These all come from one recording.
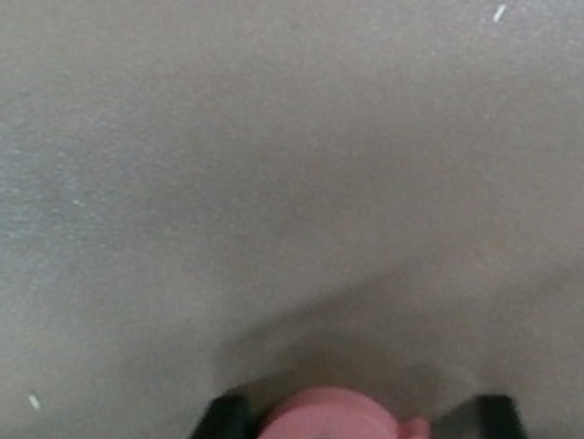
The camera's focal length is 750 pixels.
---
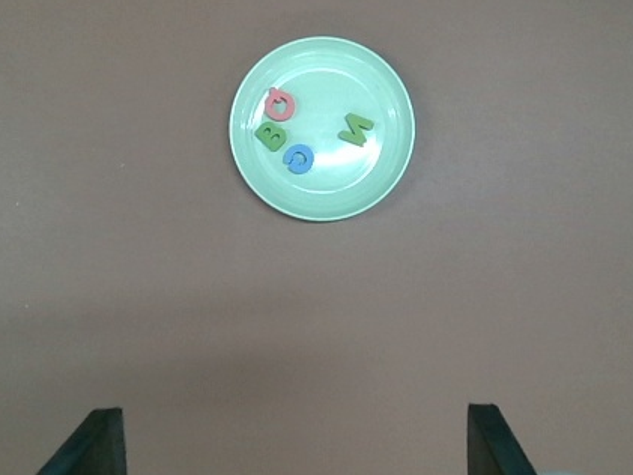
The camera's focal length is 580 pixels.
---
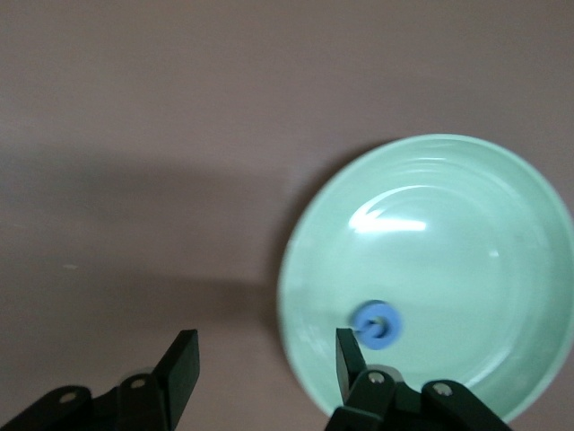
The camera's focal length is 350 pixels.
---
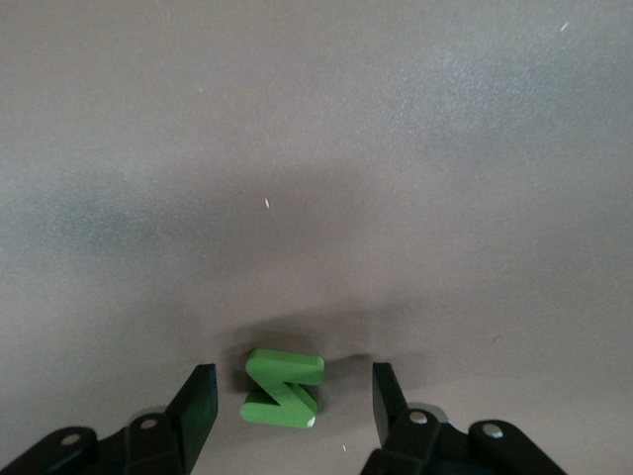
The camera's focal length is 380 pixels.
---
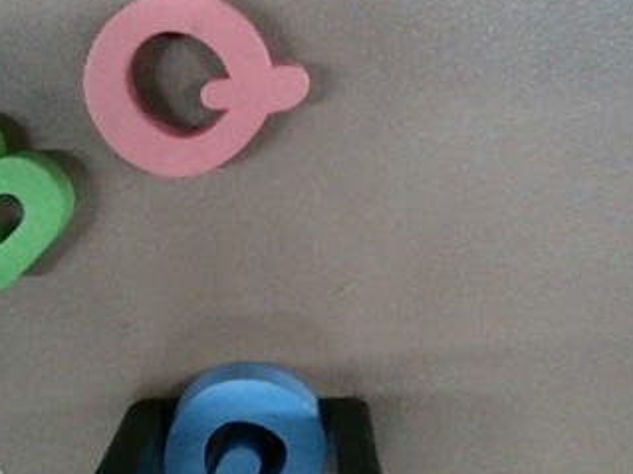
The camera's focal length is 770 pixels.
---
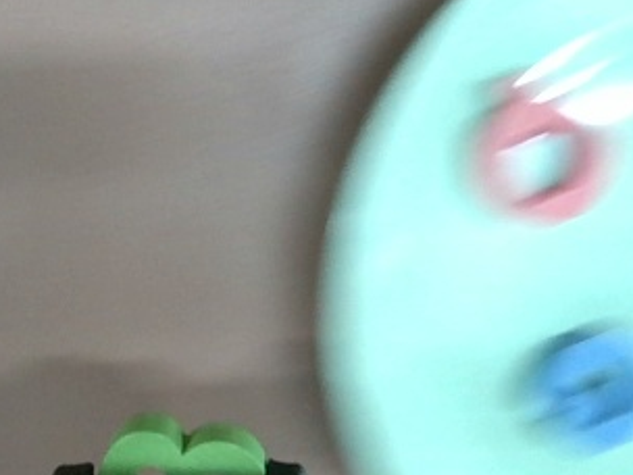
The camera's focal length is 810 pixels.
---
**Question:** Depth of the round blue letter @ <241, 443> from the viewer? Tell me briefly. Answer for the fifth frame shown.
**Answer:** The round blue letter @ <241, 443> is at a depth of 15.2 centimeters.

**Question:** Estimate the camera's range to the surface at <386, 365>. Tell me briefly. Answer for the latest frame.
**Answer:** The surface at <386, 365> sits 19.7 centimeters from the camera.

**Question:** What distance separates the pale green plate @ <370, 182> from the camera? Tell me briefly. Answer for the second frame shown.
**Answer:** The estimated depth of the pale green plate @ <370, 182> from the camera is 62.9 centimeters.

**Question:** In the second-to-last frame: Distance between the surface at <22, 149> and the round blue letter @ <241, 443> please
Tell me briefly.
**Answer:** As the crow flies, the surface at <22, 149> to the round blue letter @ <241, 443> is 7.0 centimeters.

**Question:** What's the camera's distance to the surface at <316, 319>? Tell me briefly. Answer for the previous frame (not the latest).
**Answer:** The surface at <316, 319> lies at roughly 15.4 centimeters from the camera.

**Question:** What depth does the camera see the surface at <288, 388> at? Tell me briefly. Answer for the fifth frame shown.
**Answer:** From the lens, the surface at <288, 388> is about 15.1 centimeters away.

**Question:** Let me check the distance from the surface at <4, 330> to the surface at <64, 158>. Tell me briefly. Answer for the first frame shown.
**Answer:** Between the surface at <4, 330> and the surface at <64, 158>, the distance is 3.9 centimeters.

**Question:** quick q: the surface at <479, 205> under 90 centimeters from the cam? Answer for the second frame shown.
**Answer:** Yep.

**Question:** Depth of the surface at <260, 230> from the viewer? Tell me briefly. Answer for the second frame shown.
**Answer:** From the lens, the surface at <260, 230> is about 64.7 centimeters away.

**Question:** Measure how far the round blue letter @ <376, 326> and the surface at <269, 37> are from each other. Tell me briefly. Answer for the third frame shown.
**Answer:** distance from the round blue letter @ <376, 326> to the surface at <269, 37> is roughly 19.7 centimeters

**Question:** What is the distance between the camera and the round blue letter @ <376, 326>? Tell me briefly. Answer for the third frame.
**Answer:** Along the camera's viewing axis, the round blue letter @ <376, 326> is 22.8 centimeters out.

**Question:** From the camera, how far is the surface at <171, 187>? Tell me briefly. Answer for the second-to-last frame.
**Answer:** The camera is separated from the surface at <171, 187> by 14.6 centimeters.

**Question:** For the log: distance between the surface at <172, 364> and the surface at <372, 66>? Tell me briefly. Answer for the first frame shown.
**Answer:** The straight-line distance between the surface at <172, 364> and the surface at <372, 66> is 7.4 centimeters.

